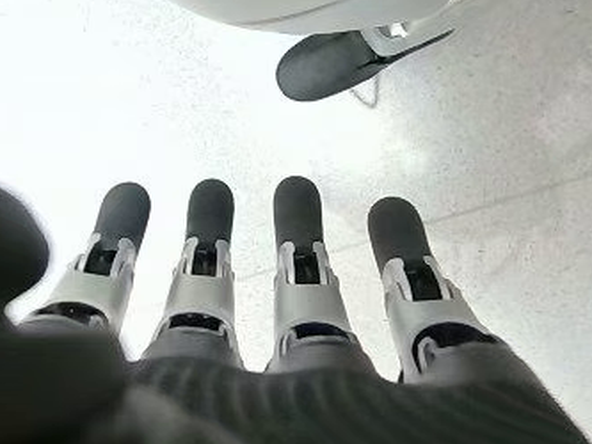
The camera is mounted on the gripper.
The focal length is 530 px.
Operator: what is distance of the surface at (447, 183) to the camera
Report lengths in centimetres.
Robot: approx. 56.1 centimetres
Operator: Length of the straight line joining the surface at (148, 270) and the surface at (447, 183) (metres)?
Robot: approx. 0.336 metres
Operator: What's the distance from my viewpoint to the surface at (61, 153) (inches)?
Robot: approx. 22.4 inches
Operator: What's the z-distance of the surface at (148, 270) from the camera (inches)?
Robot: approx. 23.6 inches
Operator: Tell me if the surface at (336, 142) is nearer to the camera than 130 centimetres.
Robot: yes
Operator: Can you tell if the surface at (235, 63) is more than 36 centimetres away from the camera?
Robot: yes
